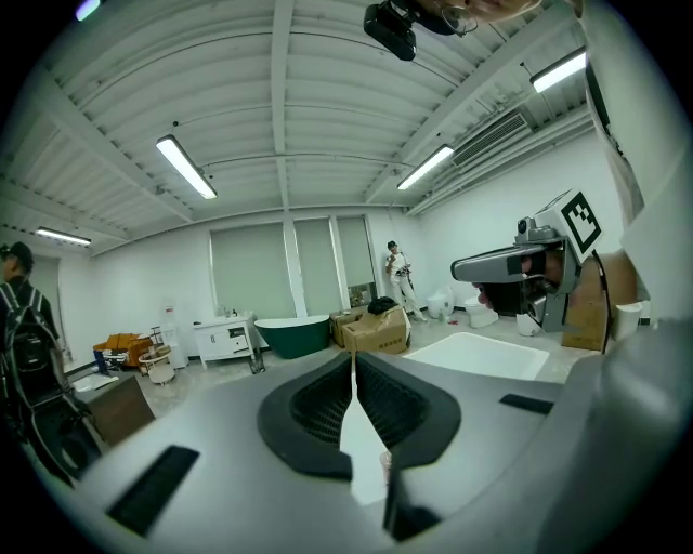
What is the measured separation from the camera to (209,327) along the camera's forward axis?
213.5 centimetres

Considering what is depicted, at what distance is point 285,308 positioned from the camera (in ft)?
10.139

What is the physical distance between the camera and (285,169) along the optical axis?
1.883m

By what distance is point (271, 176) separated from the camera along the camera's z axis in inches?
84.33

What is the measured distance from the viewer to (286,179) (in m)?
2.299

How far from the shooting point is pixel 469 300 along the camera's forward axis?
7.852ft

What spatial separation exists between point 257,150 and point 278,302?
2.569 m

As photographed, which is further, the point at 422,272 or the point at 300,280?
the point at 422,272

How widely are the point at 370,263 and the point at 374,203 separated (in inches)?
52.95

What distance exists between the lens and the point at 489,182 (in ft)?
6.902

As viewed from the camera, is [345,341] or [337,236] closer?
[345,341]

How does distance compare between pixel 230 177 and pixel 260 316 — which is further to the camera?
pixel 260 316

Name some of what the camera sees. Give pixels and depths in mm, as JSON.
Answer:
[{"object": "tub", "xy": [476, 353], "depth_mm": 958}]

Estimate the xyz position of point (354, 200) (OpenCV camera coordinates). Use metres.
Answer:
(0.131, -1.588, 3.299)

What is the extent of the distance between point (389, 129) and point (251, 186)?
7.235 ft

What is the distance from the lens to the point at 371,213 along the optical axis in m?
3.668

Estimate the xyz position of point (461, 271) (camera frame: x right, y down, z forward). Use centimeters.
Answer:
(10.9, -0.4, 13.9)

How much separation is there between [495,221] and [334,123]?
2.945m
